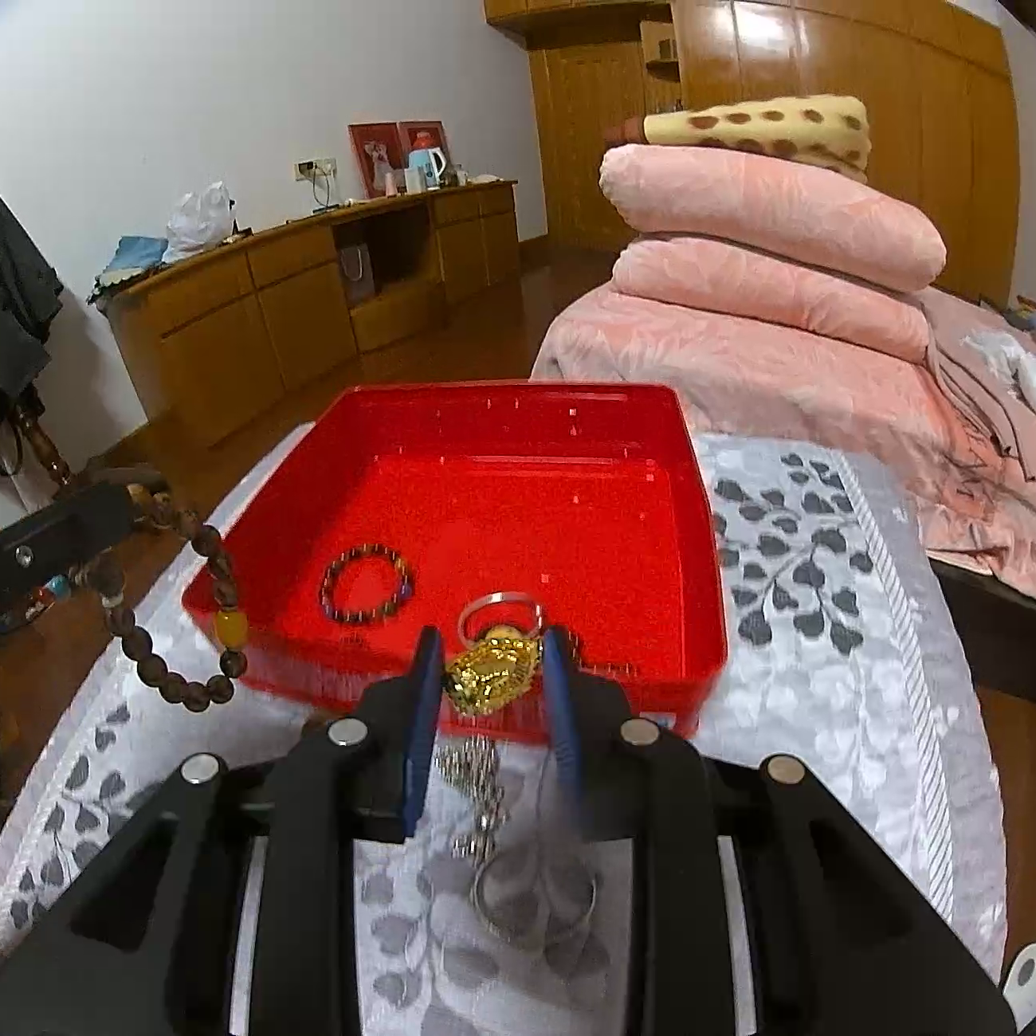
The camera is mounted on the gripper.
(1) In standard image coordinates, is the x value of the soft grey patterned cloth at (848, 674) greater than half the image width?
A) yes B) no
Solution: A
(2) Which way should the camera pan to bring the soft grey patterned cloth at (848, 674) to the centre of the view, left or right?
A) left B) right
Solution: B
